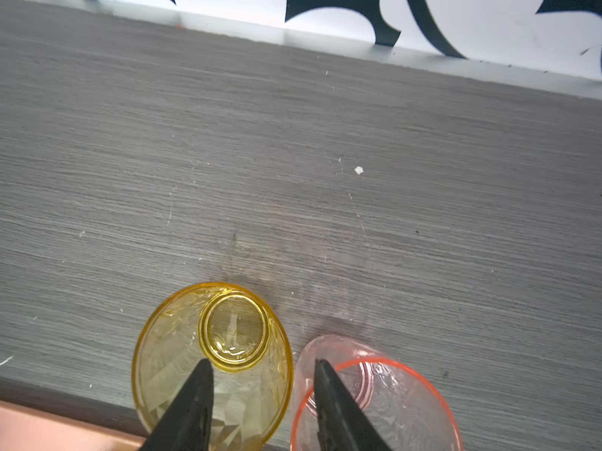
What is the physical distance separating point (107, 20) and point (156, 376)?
32.5 cm

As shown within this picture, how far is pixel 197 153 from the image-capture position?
23.0 cm

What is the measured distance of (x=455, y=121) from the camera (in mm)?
265

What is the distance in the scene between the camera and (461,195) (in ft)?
0.835

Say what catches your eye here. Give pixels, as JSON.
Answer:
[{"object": "see-through yellow glass", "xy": [170, 351]}]

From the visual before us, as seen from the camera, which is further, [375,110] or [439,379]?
[375,110]

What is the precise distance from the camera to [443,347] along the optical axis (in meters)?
0.233

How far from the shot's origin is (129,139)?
22.4 cm

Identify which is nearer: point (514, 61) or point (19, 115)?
point (19, 115)

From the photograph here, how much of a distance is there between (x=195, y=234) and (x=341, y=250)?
0.133 m

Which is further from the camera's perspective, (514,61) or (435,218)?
(514,61)

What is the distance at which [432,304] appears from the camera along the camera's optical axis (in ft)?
0.776

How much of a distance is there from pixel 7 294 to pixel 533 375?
1.512 ft

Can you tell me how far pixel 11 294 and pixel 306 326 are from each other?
0.267 m

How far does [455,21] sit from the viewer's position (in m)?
0.264

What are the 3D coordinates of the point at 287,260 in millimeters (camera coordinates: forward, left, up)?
(226, 14, -30)

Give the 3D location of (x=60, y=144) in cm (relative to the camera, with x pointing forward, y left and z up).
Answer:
(21.5, 23.5, 7.5)

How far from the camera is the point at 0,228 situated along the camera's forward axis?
0.198m
